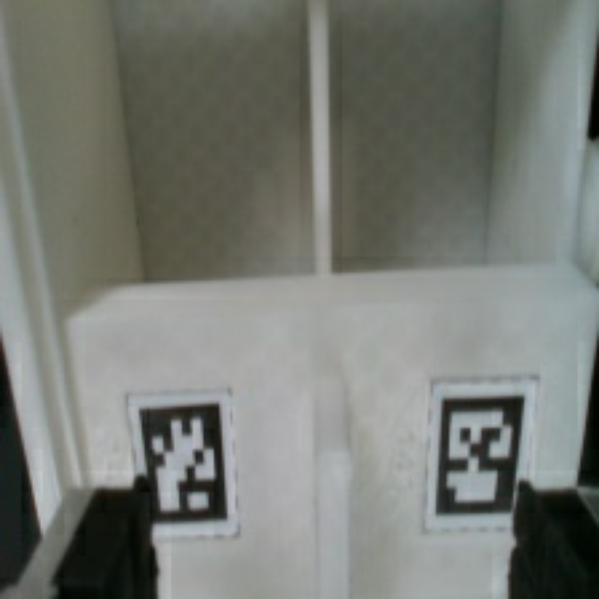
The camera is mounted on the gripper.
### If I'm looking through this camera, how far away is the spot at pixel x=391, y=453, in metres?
It's about 0.103 m away.

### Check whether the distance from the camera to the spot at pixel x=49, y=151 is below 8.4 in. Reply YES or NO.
YES

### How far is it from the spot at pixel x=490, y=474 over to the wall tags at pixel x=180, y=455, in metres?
My estimate is 0.076 m.

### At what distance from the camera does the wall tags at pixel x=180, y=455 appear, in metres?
It's 0.102 m away.

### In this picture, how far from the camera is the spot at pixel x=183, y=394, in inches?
Looks like 3.9 in.

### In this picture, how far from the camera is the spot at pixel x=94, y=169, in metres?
It's 0.117 m away.

